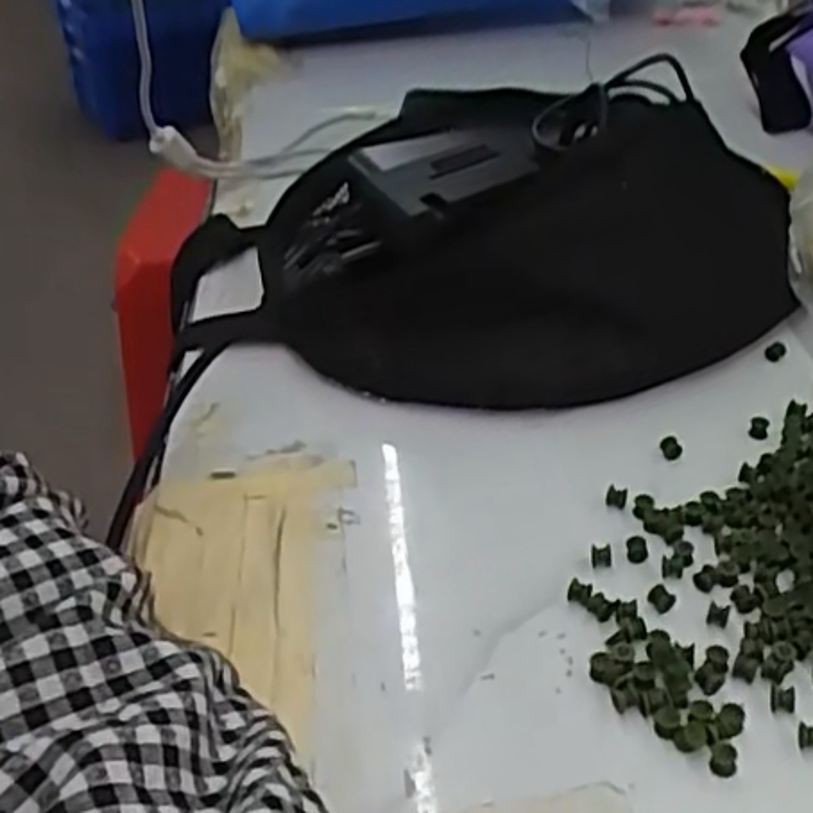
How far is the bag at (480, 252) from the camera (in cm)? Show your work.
Opposite edges: (170, 298), (787, 207)
Real size ≈ 28.5 cm
Size in pixels = √((787 − 170)² + (298 − 207)²) = 624 px
Focal length ≈ 1040 px
Distance = focal length × real size / size in pixels = 1040 × 28.5 / 624 = 47.5 cm
